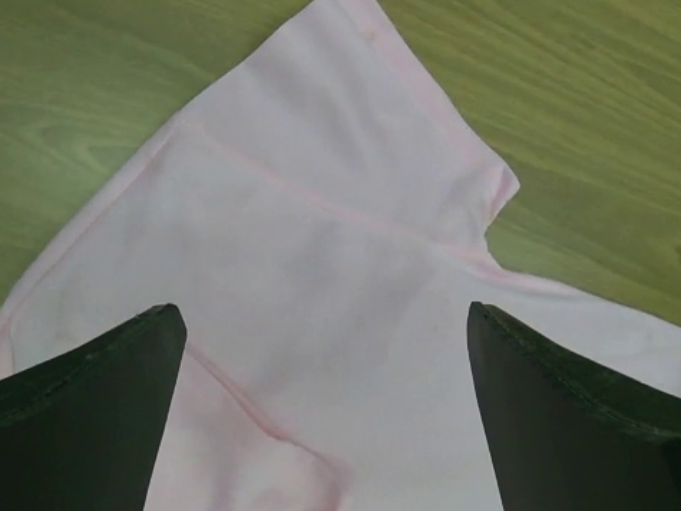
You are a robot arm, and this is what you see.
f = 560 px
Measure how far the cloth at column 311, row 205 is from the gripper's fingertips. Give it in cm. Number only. 16.4
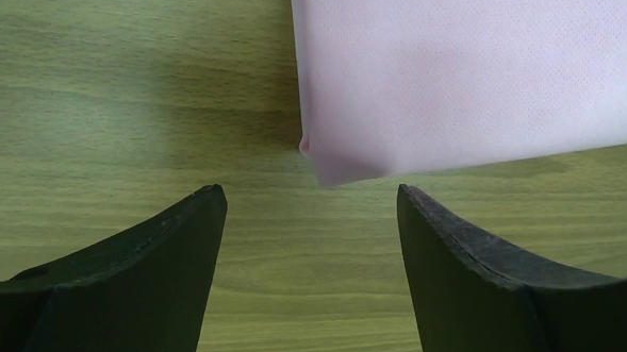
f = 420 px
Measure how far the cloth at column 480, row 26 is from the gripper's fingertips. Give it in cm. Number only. 8.6
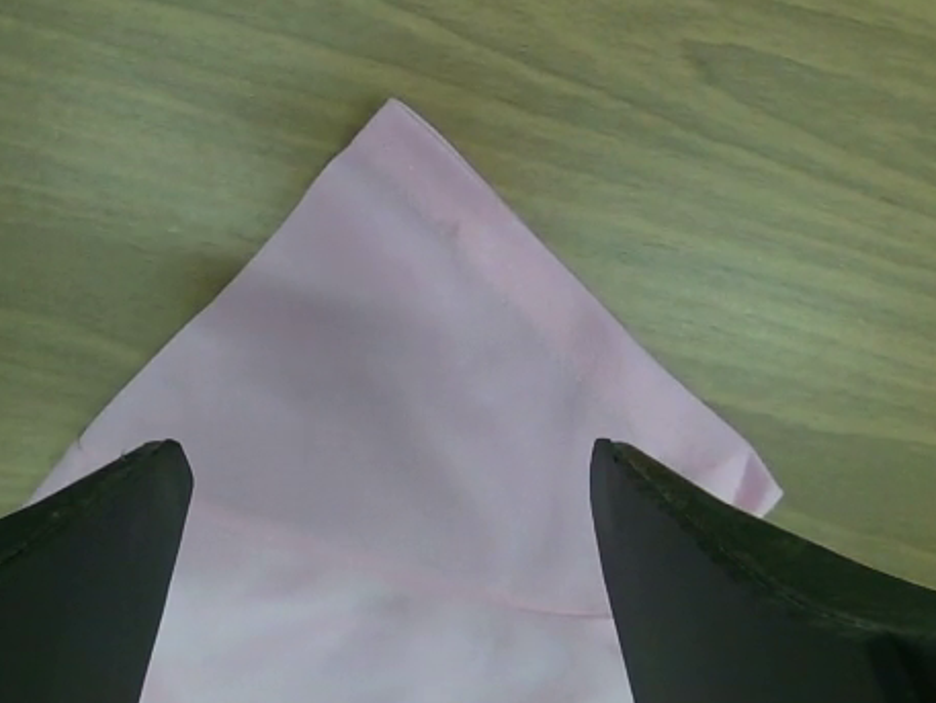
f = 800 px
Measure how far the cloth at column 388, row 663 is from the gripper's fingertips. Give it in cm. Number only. 11.4
